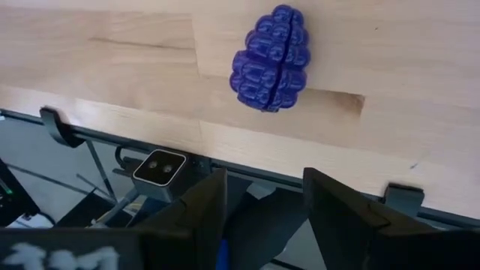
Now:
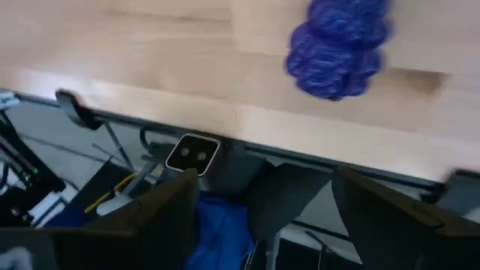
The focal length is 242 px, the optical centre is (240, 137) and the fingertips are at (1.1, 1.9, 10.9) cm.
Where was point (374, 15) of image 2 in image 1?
[290, 43]
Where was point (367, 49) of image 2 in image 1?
[290, 69]
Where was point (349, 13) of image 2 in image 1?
[270, 40]
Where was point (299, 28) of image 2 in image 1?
[238, 53]
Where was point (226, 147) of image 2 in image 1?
[193, 163]
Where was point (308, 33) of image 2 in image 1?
[244, 56]
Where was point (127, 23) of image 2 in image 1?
[108, 49]
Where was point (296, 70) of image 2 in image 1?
[237, 86]
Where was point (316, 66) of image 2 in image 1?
[249, 81]
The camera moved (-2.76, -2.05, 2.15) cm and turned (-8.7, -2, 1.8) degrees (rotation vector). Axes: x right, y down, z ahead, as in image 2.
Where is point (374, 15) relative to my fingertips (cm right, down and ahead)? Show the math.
In image 1: (290, 43)
Lens distortion: small
Without the rotation = (290, 43) rotated by (8.7, 2, -1.8) degrees = (299, -5)
Disparity in x = 299 - 374 = -75 px
Pixels from centre = 299 - 240 = 59 px
Depth = (focal length * move right - pixels from centre * move ahead) / disparity = (242 * (-2.76) - 59 * 2.15) / (-75) = (-667.92 - 126.85) / (-75) = -794.77 / (-75) = 10.6 cm
Right of the camera = (x - centre x) * depth / focal length = (374 - 240) * 10.6 / 242 = 5.9 cm
Down from the camera = (y - centre y) * depth / focal length = (15 - 137) * 10.6 / 242 = -5.3 cm
From the fingertips = (right, down, depth) - fingertips = (5.9, -5.3, 10.6) - (1.1, 1.9, 10.9) = (4.8, -7.2, -0.3) cm
Between the fingers? no
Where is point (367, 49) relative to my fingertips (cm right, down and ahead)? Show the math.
In image 1: (290, 69)
Lens distortion: small
Without the rotation = (290, 69) rotated by (8.7, 2, -1.8) degrees = (299, 25)
Disparity in x = 299 - 367 = -68 px
Pixels from centre = 299 - 240 = 59 px
Depth = (focal length * move right - pixels from centre * move ahead) / disparity = (242 * (-2.76) - 59 * 2.15) / (-68) = (-667.92 - 126.85) / (-68) = -794.77 / (-68) = 11.7 cm
Right of the camera = (x - centre x) * depth / focal length = (367 - 240) * 11.7 / 242 = 6.1 cm
Down from the camera = (y - centre y) * depth / focal length = (49 - 137) * 11.7 / 242 = -4.3 cm
From the fingertips = (right, down, depth) - fingertips = (6.1, -4.3, 11.7) - (1.1, 1.9, 10.9) = (5.0, -6.2, 0.8) cm
Between the fingers? no
